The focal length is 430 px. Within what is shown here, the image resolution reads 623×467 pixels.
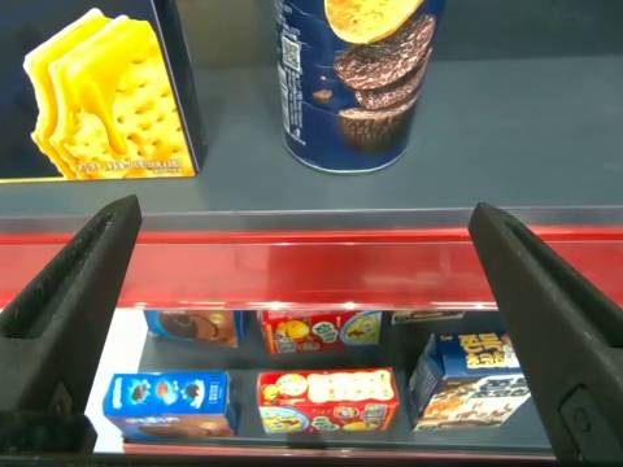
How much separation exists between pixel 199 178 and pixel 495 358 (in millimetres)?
330

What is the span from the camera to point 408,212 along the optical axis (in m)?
0.196

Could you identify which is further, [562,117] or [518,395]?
[518,395]

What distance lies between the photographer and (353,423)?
0.475 m

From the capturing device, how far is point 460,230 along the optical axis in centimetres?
19.9

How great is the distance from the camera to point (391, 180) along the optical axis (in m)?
0.207

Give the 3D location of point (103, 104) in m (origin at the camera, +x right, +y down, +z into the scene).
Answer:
(-0.089, -0.055, 0.174)

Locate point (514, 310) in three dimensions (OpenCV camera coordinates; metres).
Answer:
(0.049, 0.019, 0.107)

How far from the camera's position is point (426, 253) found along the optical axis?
0.197 metres

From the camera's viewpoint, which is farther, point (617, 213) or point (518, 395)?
point (518, 395)

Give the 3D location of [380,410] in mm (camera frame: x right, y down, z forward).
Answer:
(73, 188, 457)

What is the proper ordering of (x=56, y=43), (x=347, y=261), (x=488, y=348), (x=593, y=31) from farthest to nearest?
1. (x=488, y=348)
2. (x=593, y=31)
3. (x=347, y=261)
4. (x=56, y=43)

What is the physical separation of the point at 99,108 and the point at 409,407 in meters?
0.457

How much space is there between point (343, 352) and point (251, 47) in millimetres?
395

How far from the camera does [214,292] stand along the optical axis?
204 mm

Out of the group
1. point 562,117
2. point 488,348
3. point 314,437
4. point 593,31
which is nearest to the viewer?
point 562,117

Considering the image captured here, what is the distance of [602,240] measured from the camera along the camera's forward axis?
0.198m

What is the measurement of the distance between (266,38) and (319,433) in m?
0.421

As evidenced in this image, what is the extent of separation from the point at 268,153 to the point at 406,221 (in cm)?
7.7

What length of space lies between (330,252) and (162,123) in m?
0.095

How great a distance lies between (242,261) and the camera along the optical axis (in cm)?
19.5

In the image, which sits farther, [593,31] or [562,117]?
[593,31]

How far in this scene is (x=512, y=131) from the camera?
232 mm
